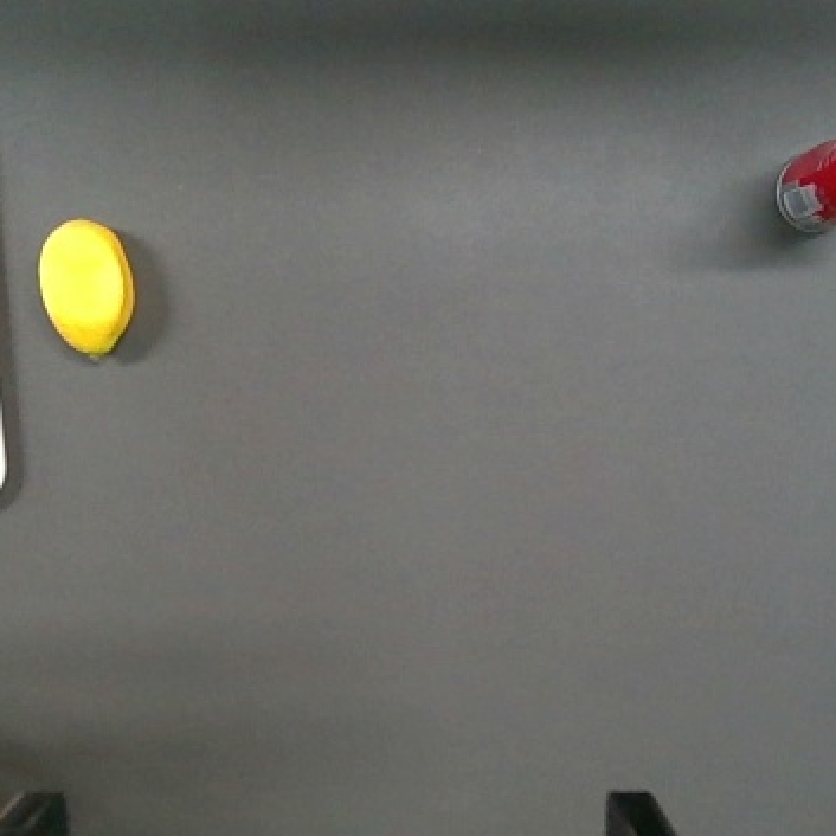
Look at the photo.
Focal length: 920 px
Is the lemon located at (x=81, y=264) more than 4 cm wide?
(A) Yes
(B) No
(A) Yes
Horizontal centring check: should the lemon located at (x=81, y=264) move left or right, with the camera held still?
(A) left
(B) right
(B) right
